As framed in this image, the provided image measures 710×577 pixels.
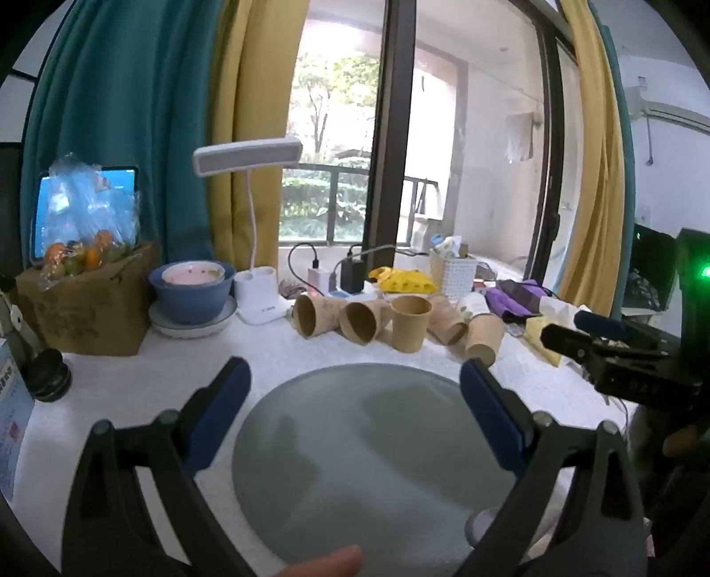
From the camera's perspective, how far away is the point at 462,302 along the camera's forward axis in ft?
1.71

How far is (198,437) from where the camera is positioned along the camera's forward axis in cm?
6.3

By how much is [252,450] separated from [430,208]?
239.4 centimetres

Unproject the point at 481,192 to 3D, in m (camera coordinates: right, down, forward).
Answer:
(1.071, -0.784, 1.991)

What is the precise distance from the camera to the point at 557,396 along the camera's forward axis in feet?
1.05

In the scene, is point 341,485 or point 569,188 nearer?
point 341,485

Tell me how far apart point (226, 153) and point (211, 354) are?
11.45 inches

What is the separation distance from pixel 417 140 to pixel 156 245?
2.31m

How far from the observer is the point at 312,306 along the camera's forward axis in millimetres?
474

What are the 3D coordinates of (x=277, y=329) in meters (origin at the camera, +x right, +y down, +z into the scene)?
(-0.137, 0.076, 0.473)

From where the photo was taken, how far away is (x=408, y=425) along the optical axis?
288 mm

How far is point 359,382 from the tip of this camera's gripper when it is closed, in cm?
24.7

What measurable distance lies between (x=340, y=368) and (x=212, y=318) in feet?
0.79

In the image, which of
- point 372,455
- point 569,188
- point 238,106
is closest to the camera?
point 372,455

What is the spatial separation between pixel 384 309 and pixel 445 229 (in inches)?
81.60

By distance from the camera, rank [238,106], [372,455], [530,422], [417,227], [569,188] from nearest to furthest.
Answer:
[530,422]
[372,455]
[238,106]
[569,188]
[417,227]

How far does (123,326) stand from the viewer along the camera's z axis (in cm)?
28.6

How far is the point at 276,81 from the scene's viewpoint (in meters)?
0.37

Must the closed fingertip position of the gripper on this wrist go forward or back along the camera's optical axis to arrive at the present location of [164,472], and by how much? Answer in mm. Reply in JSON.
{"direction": "back", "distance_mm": 86}

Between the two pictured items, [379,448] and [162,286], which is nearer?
[379,448]

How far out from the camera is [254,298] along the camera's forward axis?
50.0cm

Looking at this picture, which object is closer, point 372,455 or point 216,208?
point 372,455

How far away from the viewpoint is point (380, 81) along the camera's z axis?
57.3 centimetres

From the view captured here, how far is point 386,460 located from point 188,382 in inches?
10.54

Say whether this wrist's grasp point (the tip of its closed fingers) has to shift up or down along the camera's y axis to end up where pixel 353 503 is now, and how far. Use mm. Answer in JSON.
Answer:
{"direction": "down", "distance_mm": 160}

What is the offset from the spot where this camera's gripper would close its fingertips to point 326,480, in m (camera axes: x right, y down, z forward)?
(-0.025, 0.149, 0.079)

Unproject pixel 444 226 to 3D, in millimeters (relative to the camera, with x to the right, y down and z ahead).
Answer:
(811, -540, 2284)
